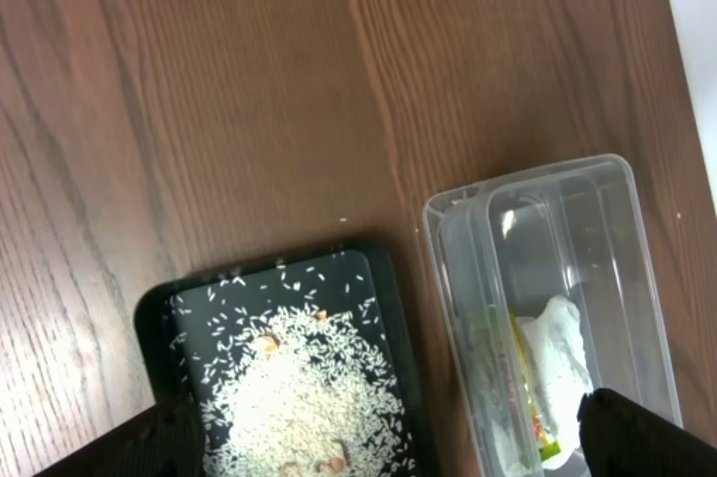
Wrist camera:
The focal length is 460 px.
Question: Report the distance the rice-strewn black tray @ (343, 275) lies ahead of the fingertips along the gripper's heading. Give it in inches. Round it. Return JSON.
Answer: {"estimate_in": 11}

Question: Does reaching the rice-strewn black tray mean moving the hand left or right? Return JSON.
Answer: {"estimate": "left"}

